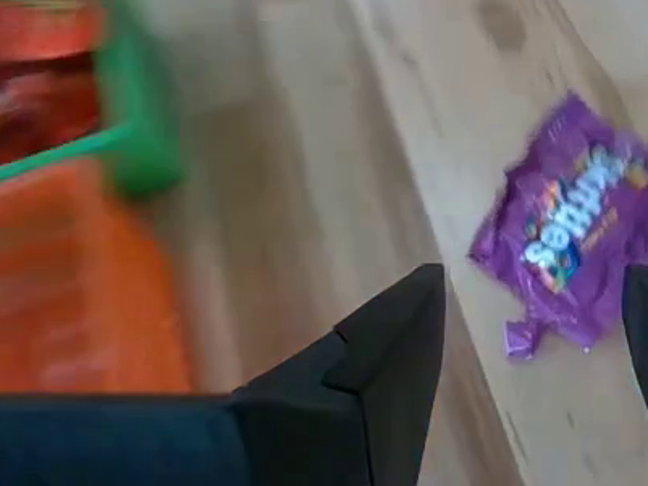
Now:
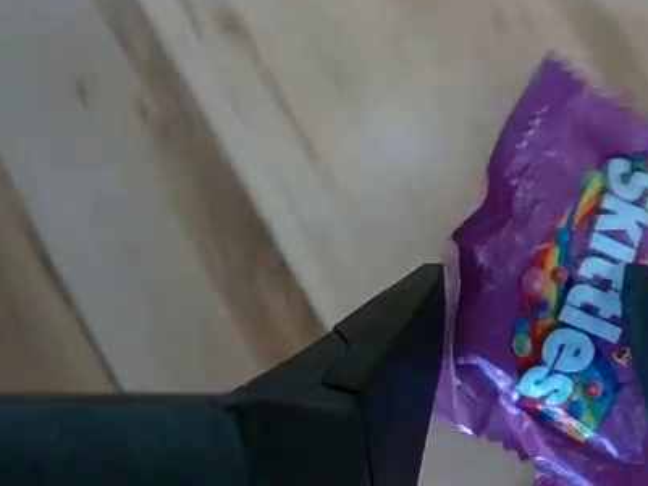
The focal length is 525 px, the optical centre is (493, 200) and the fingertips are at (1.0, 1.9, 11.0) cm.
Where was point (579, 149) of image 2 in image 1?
[580, 140]
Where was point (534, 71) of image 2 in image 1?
[562, 97]
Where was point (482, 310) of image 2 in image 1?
[513, 212]
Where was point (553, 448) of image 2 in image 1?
[540, 296]
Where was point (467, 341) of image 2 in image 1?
[503, 226]
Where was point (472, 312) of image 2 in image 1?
[508, 213]
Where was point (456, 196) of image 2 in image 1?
[512, 159]
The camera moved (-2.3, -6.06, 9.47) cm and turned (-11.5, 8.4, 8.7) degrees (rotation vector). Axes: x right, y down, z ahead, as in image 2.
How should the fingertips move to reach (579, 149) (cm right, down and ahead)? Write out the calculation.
Same point in image 1: (580, 140)
Lens distortion: small
Without the rotation = (580, 140) rotated by (11.5, -8.4, -8.7) degrees = (486, 24)
Disparity in y = 24 - 149 = -125 px
Pixels from centre = 24 - 200 = -176 px
Depth = (focal length × move down - pixels from centre × move ahead) / disparity = (525 × (-6.06) - (-176) × 9.47) / (-125) = (-3181.5 - (-1666.72)) / (-125) = -1514.78 / (-125) = 12.1 cm
Right of the camera = (x - centre x) × depth / focal length = (579 - 493) × 12.1 / 525 = 2.0 cm
Down from the camera = (y - centre y) × depth / focal length = (149 - 200) × 12.1 / 525 = -1.2 cm
From the fingertips = (right, down, depth) - fingertips = (2.0, -1.2, 12.1) - (1.0, 1.9, 11.0) = (1.0, -3.1, 1.1) cm
Would closing now pinch that exact spot? no
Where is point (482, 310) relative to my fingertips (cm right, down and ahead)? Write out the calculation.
Same point in image 1: (513, 212)
Lens distortion: small
Without the rotation = (513, 212) rotated by (11.5, -8.4, -8.7) degrees = (429, 108)
Disparity in y = 108 - 310 = -202 px
Pixels from centre = 108 - 200 = -92 px
Depth = (focal length × move down - pixels from centre × move ahead) / disparity = (525 × (-6.06) - (-92) × 9.47) / (-202) = (-3181.5 - (-871.24)) / (-202) = -2310.26 / (-202) = 11.4 cm
Right of the camera = (x - centre x) × depth / focal length = (482 - 493) × 11.4 / 525 = -0.2 cm
Down from the camera = (y - centre y) × depth / focal length = (310 - 200) × 11.4 / 525 = 2.4 cm
From the fingertips = (right, down, depth) - fingertips = (-0.2, 2.4, 11.4) - (1.0, 1.9, 11.0) = (-1.2, 0.5, 0.4) cm
Would closing now pinch that exact spot? yes
